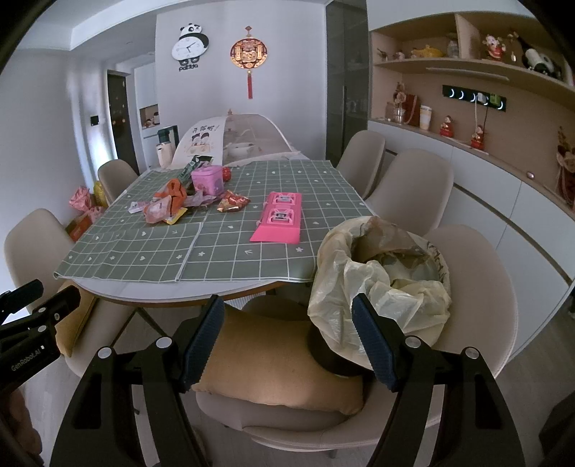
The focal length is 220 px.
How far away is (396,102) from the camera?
1.31 meters

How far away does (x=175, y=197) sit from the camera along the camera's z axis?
1.678ft

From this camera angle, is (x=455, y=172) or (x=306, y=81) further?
(x=306, y=81)

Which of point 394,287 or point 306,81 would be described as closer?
point 394,287

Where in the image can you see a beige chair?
[478,295]

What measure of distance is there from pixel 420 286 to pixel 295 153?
0.96 m

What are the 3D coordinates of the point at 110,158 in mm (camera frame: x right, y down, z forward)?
(-2626, -1236, 2325)

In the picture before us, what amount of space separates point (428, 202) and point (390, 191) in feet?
0.78

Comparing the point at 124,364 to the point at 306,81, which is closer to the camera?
the point at 124,364

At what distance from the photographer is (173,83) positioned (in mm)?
1575

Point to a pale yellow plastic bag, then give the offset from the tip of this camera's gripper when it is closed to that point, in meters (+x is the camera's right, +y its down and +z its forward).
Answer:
[381, 284], offset (0.120, 0.019, 0.138)

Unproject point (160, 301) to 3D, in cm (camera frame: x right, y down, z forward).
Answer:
(-22.0, 10.3, 32.7)

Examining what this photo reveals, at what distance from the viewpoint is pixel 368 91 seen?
51.62 inches

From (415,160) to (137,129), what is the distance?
4.58 m

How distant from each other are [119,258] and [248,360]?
0.38 m

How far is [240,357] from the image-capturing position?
17.34 inches

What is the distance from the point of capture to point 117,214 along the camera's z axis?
0.59m

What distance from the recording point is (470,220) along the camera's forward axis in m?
0.77

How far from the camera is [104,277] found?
0.35 m
